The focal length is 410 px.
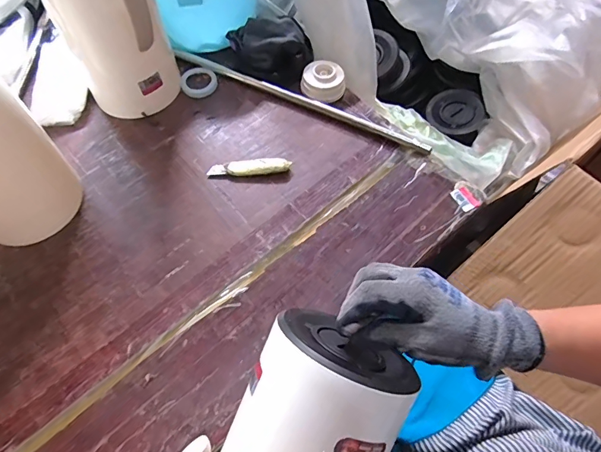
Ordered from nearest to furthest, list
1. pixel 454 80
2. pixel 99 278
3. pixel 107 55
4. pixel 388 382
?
pixel 388 382
pixel 99 278
pixel 107 55
pixel 454 80

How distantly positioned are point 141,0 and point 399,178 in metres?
0.38

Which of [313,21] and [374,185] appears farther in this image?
[313,21]

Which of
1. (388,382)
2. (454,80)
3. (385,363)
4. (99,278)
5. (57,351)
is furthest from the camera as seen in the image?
(454,80)

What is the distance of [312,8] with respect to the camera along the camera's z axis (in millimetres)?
627

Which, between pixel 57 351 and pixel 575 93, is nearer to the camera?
pixel 57 351

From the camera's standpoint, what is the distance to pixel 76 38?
0.53 m

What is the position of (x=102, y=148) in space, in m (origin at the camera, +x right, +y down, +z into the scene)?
(-0.282, -0.110, 0.590)

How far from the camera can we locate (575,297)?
1.595 feet

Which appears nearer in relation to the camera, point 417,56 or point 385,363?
point 385,363

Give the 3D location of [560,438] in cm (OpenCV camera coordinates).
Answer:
(29.1, 23.7, 46.3)

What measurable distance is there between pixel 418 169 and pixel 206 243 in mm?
314

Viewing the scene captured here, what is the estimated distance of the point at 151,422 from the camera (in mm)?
417

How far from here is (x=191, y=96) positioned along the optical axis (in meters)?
0.64

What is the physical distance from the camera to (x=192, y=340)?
0.46 m

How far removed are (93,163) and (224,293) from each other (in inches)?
10.81

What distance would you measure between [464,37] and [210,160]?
0.46 meters

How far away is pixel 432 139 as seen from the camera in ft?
2.14

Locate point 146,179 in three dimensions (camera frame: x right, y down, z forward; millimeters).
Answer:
(-210, -63, 564)

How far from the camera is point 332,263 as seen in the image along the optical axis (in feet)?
1.69

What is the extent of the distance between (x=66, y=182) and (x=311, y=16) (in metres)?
0.43

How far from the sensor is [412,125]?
672 millimetres

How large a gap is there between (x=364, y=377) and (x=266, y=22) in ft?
1.82
